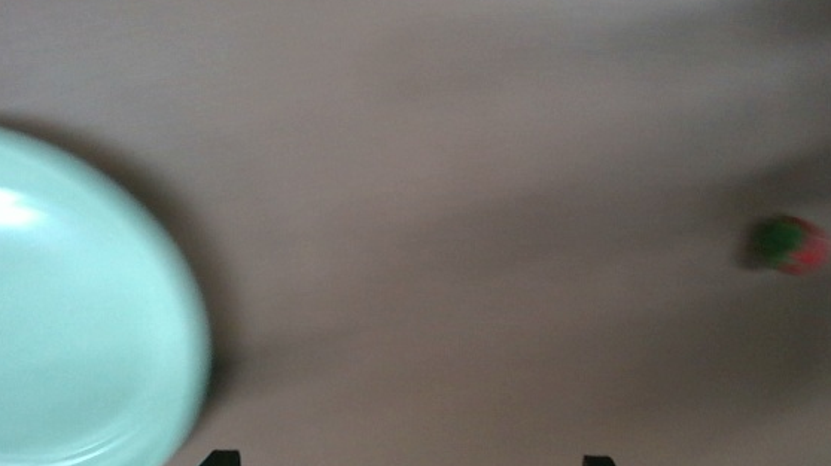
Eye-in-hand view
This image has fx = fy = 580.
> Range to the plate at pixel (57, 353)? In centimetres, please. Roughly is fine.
About 28 cm.
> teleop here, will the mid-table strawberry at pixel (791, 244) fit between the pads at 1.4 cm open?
No
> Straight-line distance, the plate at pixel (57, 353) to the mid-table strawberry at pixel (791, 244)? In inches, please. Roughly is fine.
approx 15 in
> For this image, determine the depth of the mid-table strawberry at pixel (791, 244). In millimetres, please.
That's 318 mm.
